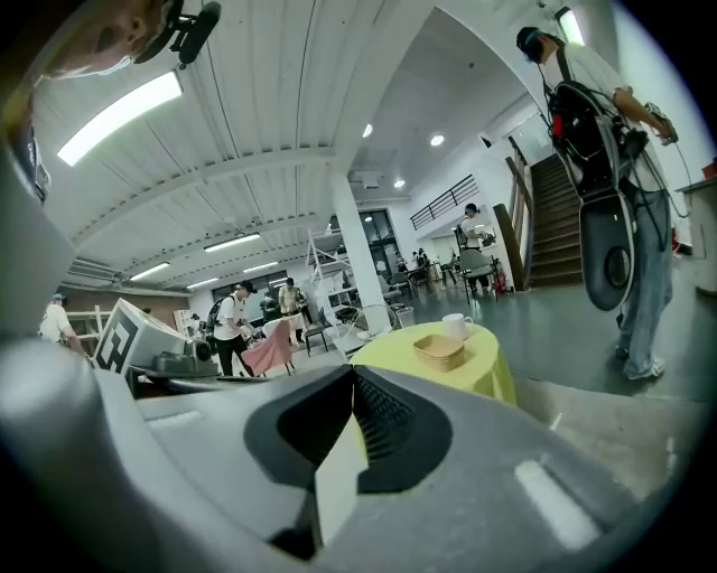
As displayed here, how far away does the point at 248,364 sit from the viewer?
1.863 meters

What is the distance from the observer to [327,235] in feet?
7.743

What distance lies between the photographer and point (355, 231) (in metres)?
2.226

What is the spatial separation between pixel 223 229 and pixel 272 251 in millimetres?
1718

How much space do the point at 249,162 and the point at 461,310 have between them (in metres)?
3.404

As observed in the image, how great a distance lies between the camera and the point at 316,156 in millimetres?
1786

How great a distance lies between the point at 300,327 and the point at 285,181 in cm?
268.1

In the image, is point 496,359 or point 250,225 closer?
point 496,359

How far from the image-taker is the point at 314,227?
3.952m

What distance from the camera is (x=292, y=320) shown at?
3311mm

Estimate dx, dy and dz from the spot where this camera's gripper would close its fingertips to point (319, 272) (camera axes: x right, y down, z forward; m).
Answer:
(-0.457, -0.191, 2.155)

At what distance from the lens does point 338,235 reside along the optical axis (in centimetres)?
251.2

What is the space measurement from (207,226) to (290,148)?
2256 millimetres

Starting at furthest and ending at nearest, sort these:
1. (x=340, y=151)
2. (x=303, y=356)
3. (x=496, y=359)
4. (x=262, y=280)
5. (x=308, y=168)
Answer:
(x=262, y=280) > (x=303, y=356) > (x=308, y=168) > (x=340, y=151) > (x=496, y=359)

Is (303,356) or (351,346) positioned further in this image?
(303,356)

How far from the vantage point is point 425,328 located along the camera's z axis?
821mm

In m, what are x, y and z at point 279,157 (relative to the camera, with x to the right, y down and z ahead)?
(-0.885, -1.493, 1.647)

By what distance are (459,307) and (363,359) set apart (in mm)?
2390

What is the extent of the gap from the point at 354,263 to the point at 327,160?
4.622 feet

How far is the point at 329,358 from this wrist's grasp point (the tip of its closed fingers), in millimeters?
2763

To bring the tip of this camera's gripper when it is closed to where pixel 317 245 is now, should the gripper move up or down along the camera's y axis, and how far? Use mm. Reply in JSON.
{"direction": "up", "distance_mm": 653}

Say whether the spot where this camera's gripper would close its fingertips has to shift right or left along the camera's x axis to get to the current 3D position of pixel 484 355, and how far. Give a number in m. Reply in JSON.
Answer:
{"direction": "right", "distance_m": 0.406}

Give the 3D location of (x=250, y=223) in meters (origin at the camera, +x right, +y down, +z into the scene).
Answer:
(-2.142, -1.230, 3.083)

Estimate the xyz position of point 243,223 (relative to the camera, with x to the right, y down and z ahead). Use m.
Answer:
(-2.227, -1.201, 2.968)

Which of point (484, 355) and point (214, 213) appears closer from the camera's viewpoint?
point (484, 355)

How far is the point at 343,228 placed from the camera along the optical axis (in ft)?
7.367

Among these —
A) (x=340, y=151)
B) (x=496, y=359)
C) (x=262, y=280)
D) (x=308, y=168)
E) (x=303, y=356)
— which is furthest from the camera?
(x=262, y=280)
